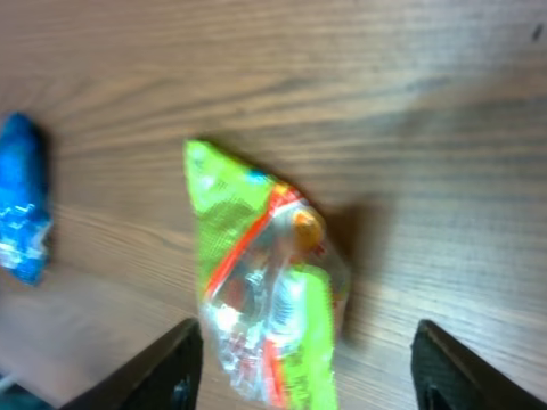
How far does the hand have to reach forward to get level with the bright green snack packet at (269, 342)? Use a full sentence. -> The along-axis distance from the fingertips to the bright green snack packet at (269, 342) works out to 67 millimetres.
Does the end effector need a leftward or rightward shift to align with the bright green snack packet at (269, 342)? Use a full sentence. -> Relative to the end effector, the bright green snack packet at (269, 342) falls on the left.
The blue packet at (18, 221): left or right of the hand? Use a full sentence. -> With the gripper as reference, the blue packet at (18, 221) sits to the left.
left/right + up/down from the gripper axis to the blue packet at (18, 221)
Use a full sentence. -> Aligning the claw with the blue packet at (18, 221) in the gripper's frame takes 278 millimetres to the left and 91 millimetres down.
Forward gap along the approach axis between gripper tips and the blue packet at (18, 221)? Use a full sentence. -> To be level with the blue packet at (18, 221), the gripper must still advance 240 millimetres.
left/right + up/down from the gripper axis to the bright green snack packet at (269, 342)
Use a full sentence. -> The alignment correction needed for the bright green snack packet at (269, 342) in gripper coordinates is 18 millimetres to the left and 69 millimetres down.
